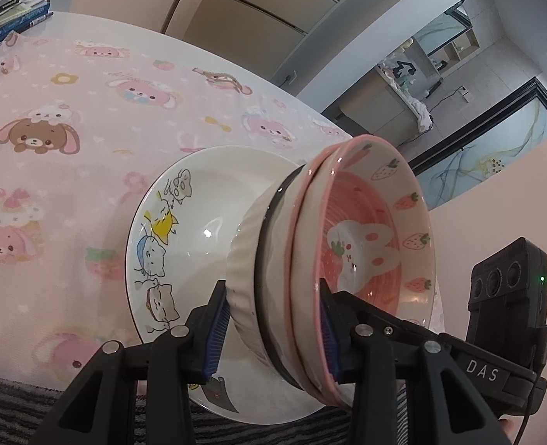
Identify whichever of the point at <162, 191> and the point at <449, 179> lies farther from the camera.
the point at <449, 179>

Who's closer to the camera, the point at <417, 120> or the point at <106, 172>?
the point at <106, 172>

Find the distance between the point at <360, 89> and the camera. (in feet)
4.3 ft

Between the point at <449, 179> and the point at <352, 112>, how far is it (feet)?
3.4 ft

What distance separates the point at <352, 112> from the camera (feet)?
4.8 ft

